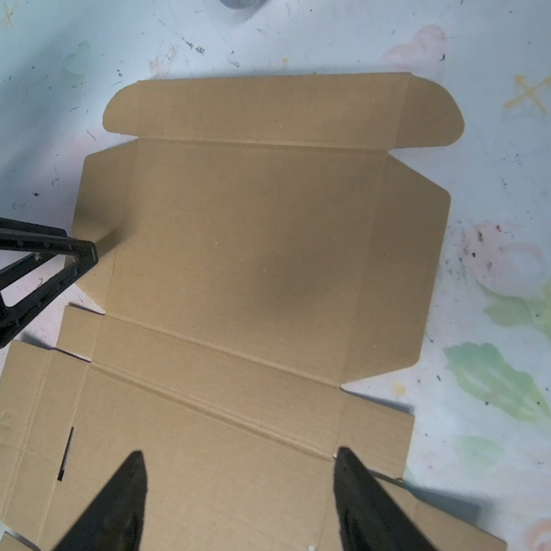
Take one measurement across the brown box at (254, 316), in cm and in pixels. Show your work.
True span ≈ 26.0 cm
Edges: (82, 287), (420, 344)
Apparent span = √((420 - 82)² + (344 - 287)²) = 343 px
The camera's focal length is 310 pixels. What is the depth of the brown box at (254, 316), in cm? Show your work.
Distance = focal length · true span / apparent span = 310 · 26.0 / 343 = 23.5 cm
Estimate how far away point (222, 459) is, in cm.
21.6
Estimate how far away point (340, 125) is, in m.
0.210
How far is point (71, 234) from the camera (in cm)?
28.4
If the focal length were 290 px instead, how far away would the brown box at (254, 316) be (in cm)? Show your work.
Distance = focal length · true span / apparent span = 290 · 26.0 / 343 = 22.0 cm
